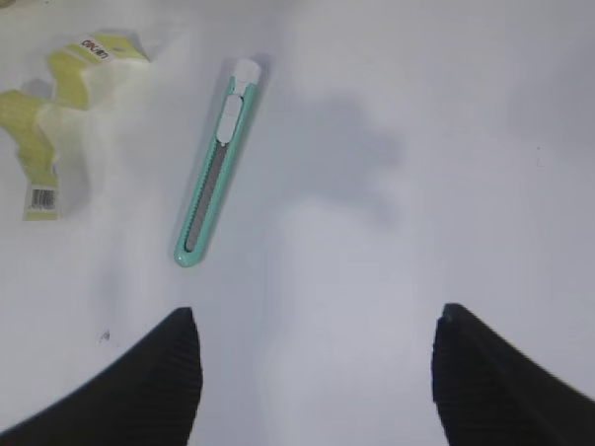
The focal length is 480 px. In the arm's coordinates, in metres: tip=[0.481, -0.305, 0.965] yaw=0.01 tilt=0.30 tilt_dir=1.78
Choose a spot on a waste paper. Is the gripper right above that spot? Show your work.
Waste paper: at (36, 151)
Spot straight below the gripper: (324, 224)
Gap right in the picture ≈ -0.164 m
Gap up in the picture ≈ 0.043 m
Picture right, in the arm's axes = (cos(yaw), sin(yaw)) = (cos(0.01), sin(0.01)) = (1.000, 0.010)
Picture up, in the arm's axes = (-sin(yaw), cos(yaw)) = (-0.010, 1.000)
Move = gap right × picture right + gap up × picture up = -0.164 × (1.000, 0.010) + 0.043 × (-0.010, 1.000) = (-0.164, 0.041) m
Goal = tip + move = (0.481, -0.305) + (-0.164, 0.041) = (0.317, -0.264) m
Distance to move = √((-0.164)² + 0.041²) = 0.169 m
Lined up (within 0.02 m)? 0.169 ≥ 0.02, so no
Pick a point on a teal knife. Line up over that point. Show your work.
Teal knife: at (217, 178)
Spot straight below the gripper: (324, 224)
Gap right in the picture ≈ -0.063 m
Gap up in the picture ≈ 0.028 m
Picture right, in the arm's axes = (cos(yaw), sin(yaw)) = (cos(0.01), sin(0.01)) = (1.000, 0.010)
Picture up, in the arm's axes = (-sin(yaw), cos(yaw)) = (-0.010, 1.000)
Move = gap right × picture right + gap up × picture up = -0.063 × (1.000, 0.010) + 0.028 × (-0.010, 1.000) = (-0.063, 0.027) m
Goal = tip + move = (0.481, -0.305) + (-0.063, 0.027) = (0.418, -0.278) m
Distance to move = √((-0.063)² + 0.027²) = 0.069 m
Lined up to begin with (within 0.02 m)? 0.069 ≥ 0.02, so no
